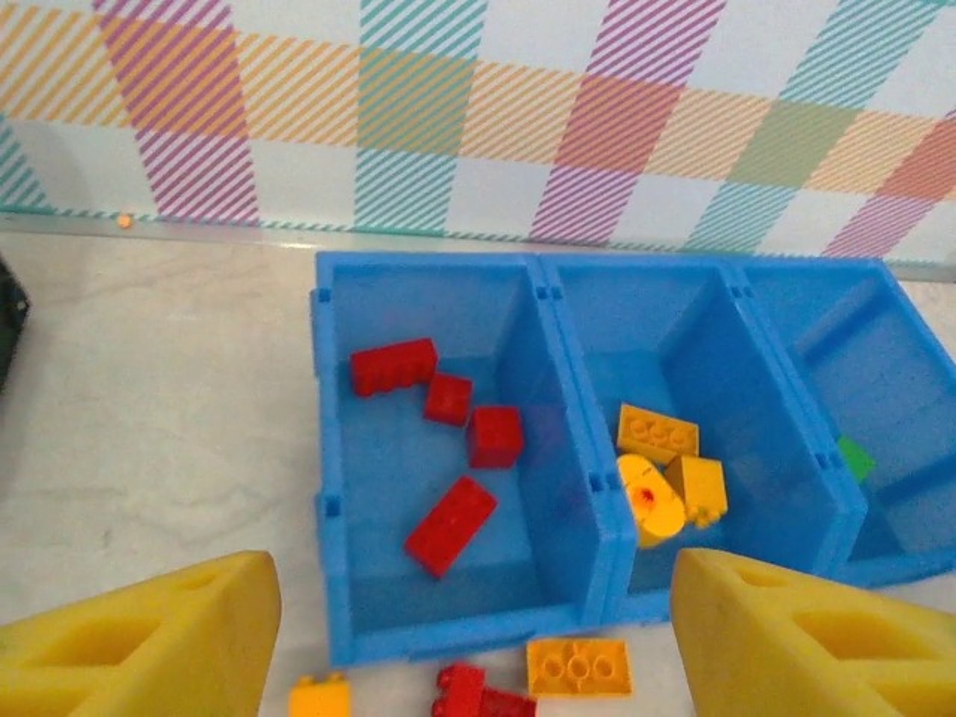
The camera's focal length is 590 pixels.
> To bring the red lego at (439, 538) over to the yellow brick at (565, 668), does the robot need to move it down or up in the image?
down
> Does the red lego at (439, 538) come in narrower than 70 mm?
yes
